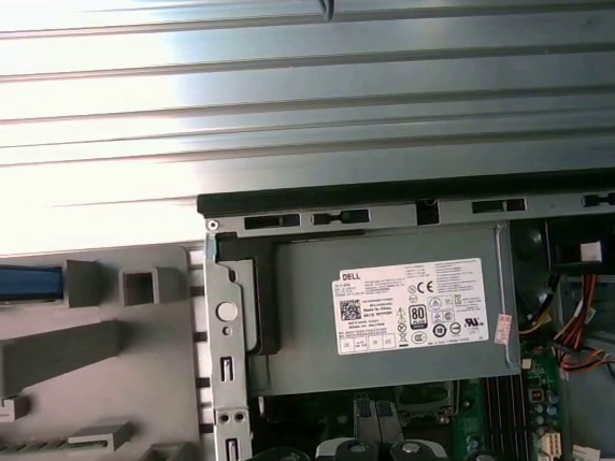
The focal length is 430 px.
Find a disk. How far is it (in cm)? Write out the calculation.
Location: (27, 282)
Edges: (32, 267), (32, 300)
Size in pixels = 300 − 267 = 33 px
Actual size ≈ 2.4 cm
Distance = focal length × actual size ÷ size in pixels = 430 × 2.4 ÷ 33 = 31.3 cm
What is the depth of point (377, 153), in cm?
38.1
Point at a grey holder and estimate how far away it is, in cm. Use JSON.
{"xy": [106, 350], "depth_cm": 34.5}
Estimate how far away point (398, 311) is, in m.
0.217
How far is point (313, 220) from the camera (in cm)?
20.7
